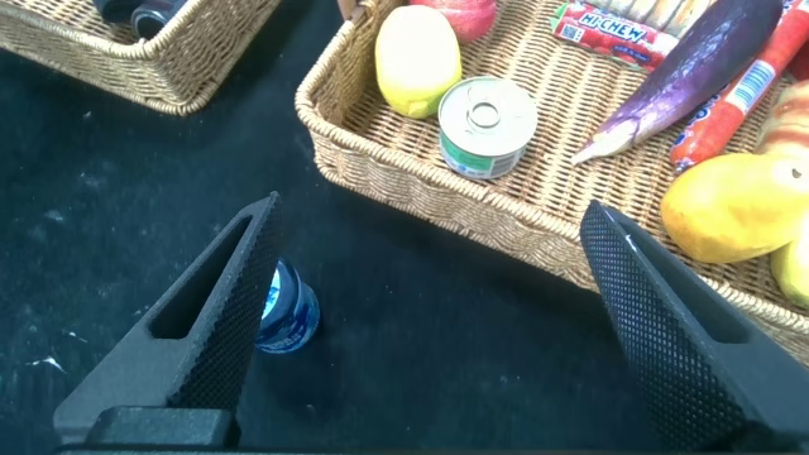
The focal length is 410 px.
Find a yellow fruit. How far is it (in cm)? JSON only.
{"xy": [417, 42], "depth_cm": 28.1}
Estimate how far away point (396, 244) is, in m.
0.291
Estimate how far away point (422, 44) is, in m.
0.281
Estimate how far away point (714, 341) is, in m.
0.077
